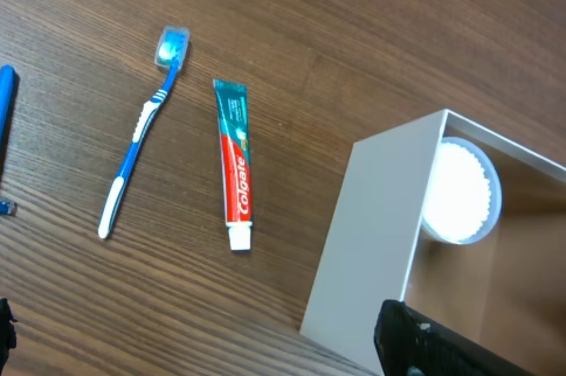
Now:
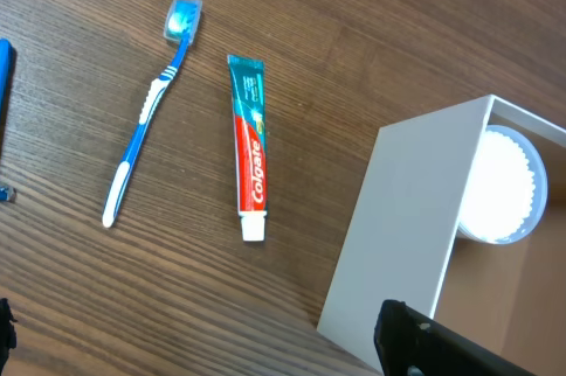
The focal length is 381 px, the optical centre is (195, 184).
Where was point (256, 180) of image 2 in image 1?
[242, 193]
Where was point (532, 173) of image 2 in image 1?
[488, 180]
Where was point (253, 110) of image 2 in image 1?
[237, 129]
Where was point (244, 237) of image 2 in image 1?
[232, 247]
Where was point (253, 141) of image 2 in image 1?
[238, 157]
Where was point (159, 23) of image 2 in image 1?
[150, 52]
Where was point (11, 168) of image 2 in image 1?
[12, 184]
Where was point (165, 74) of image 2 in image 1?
[156, 96]
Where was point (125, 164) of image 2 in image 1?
[120, 179]
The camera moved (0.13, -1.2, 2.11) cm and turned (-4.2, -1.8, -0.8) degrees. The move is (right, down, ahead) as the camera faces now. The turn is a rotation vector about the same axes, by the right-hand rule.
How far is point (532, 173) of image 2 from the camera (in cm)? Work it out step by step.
Same point in image 1: (488, 180)
Lens distortion: small
With the camera's turn undone = (488, 180) rotated by (4.2, 1.8, 0.8) degrees = (509, 156)
Disparity in x = 509 - 532 = -23 px
Pixels from centre = 509 - 195 = 314 px
Depth = (focal length * move right - pixels from centre * move ahead) / disparity = (381 * 0.13 - 314 * 2.11) / (-23) = (49.53 - 662.54) / (-23) = -613.01 / (-23) = 26.7 cm
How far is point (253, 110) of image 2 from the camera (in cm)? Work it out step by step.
Same point in image 1: (237, 129)
Lens distortion: small
With the camera's turn undone = (237, 129) rotated by (4.2, 1.8, 0.8) degrees = (251, 101)
Disparity in y = 101 - 110 = -9 px, too small to triangulate
Depth by eye ~ 29.1 cm
